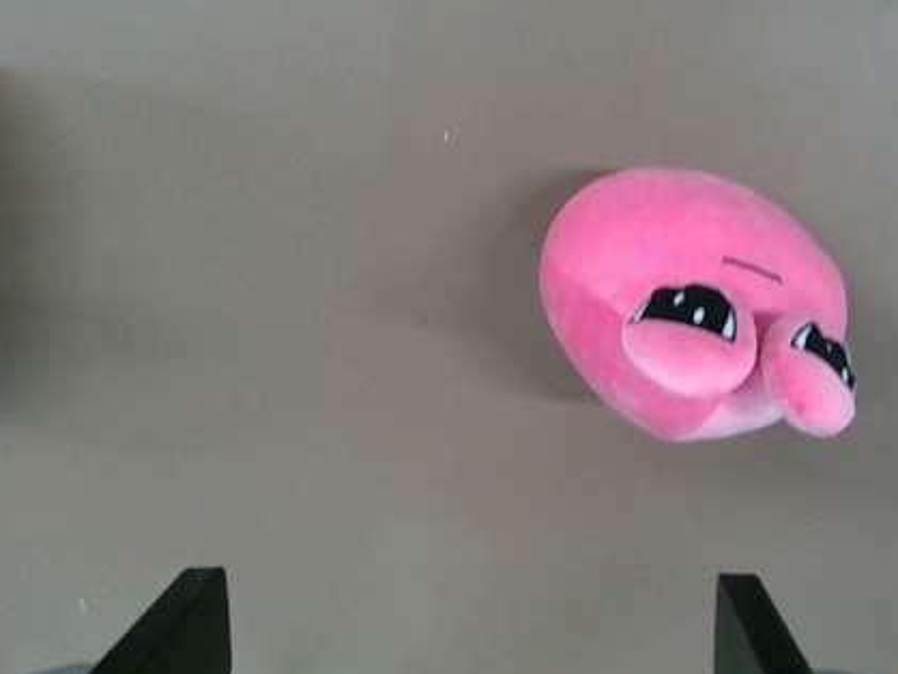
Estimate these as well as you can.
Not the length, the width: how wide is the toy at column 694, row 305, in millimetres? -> Approximately 174 millimetres.
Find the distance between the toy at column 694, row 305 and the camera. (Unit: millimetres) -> The depth is 395 millimetres.
